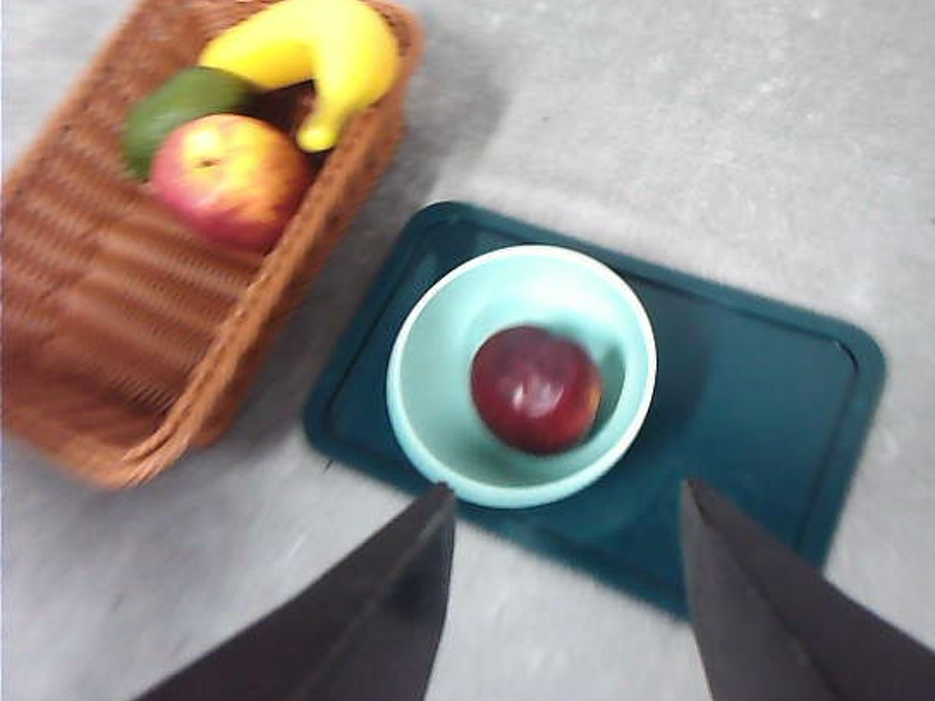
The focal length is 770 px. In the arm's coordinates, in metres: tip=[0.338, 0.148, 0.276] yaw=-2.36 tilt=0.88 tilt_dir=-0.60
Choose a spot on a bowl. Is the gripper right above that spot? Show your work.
Bowl: at (552, 287)
Going straight down, the gripper lands at: (686, 654)
Gap right in the picture ≈ -0.049 m
Gap up in the picture ≈ 0.160 m
Picture right, in the arm's axes = (cos(yaw), sin(yaw)) = (cos(-2.36), sin(-2.36)) = (-0.710, -0.704)
Picture up, in the arm's axes = (-sin(yaw), cos(yaw)) = (0.704, -0.710)
Move = gap right · picture right + gap up · picture up = -0.049 · (-0.710, -0.704) + 0.160 · (0.704, -0.710) = (0.147, -0.079) m
Target = tip + move = (0.338, 0.148) + (0.147, -0.079) = (0.485, 0.069) m
Length of the move = √(0.147² + (-0.079)²) = 0.167 m
Lined up (within 0.02 m)? 0.167 ≥ 0.02, so no
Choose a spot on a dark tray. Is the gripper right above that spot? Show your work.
Dark tray: at (769, 387)
Going straight down, the gripper lands at: (686, 654)
Gap right in the picture ≈ 0.049 m
Gap up in the picture ≈ 0.119 m
Picture right, in the arm's axes = (cos(yaw), sin(yaw)) = (cos(-2.36), sin(-2.36)) = (-0.710, -0.704)
Picture up, in the arm's axes = (-sin(yaw), cos(yaw)) = (0.704, -0.710)
Move = gap right · picture right + gap up · picture up = 0.049 · (-0.710, -0.704) + 0.119 · (0.704, -0.710) = (0.049, -0.119) m
Target = tip + move = (0.338, 0.148) + (0.049, -0.119) = (0.387, 0.029) m
Length of the move = √(0.049² + (-0.119)²) = 0.129 m
Lined up (within 0.02 m)? 0.129 ≥ 0.02, so no
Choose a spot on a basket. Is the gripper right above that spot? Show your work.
Basket: at (140, 323)
Going straight down, the gripper lands at: (686, 654)
Gap right in the picture ≈ -0.295 m
Gap up in the picture ≈ 0.174 m
Picture right, in the arm's axes = (cos(yaw), sin(yaw)) = (cos(-2.36), sin(-2.36)) = (-0.710, -0.704)
Picture up, in the arm's axes = (-sin(yaw), cos(yaw)) = (0.704, -0.710)
Move = gap right · picture right + gap up · picture up = -0.295 · (-0.710, -0.704) + 0.174 · (0.704, -0.710) = (0.332, 0.084) m
Target = tip + move = (0.338, 0.148) + (0.332, 0.084) = (0.670, 0.232) m
Length of the move = √(0.332² + 0.084²) = 0.342 m
Lined up (within 0.02 m)? 0.342 ≥ 0.02, so no
